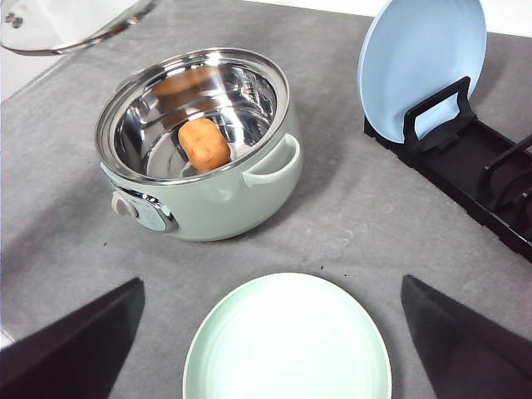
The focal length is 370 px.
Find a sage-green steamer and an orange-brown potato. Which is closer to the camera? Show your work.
Sage-green steamer: at (208, 199), depth ≈ 40.5 cm
Orange-brown potato: at (205, 143), depth ≈ 47.2 cm
Compare the depths: 40.5 < 47.2
Closer: sage-green steamer
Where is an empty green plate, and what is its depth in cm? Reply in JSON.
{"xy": [286, 341], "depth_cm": 39.6}
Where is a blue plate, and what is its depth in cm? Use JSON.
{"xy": [420, 59], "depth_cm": 49.1}
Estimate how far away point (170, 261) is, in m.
0.489
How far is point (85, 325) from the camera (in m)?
0.091
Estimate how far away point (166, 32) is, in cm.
85.1
